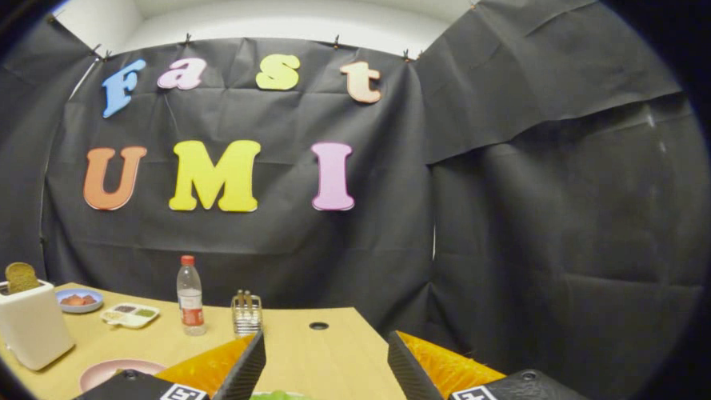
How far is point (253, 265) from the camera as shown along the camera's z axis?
2.880ft

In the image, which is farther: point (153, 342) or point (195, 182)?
point (195, 182)

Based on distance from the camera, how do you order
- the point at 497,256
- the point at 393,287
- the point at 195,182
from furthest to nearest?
the point at 393,287 > the point at 195,182 > the point at 497,256

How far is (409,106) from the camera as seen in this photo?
1157 millimetres

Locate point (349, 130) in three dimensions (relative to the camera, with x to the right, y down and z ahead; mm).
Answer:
(-21, -348, 1080)

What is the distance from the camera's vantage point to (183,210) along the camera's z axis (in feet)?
2.707

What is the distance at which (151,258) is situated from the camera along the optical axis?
0.734 metres

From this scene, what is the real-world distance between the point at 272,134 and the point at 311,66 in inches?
18.65

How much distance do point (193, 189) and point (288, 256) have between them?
481mm

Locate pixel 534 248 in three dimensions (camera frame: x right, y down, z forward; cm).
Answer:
(50.7, 14.0, 58.0)

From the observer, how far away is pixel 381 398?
28.1 cm

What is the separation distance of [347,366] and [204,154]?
0.959 m

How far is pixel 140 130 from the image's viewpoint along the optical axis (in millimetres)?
772

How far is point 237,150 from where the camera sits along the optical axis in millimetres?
931

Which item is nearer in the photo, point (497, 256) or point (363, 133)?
point (497, 256)

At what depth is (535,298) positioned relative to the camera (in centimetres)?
53.5

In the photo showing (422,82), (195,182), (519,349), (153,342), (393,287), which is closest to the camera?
(153,342)

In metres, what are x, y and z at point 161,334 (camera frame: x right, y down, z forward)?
(-0.467, 0.364, 0.398)

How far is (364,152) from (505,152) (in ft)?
1.869

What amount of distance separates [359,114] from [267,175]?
514mm

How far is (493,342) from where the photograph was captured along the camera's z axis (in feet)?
2.045

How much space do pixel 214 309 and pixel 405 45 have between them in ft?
5.712

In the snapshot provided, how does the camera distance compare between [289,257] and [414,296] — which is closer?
[289,257]
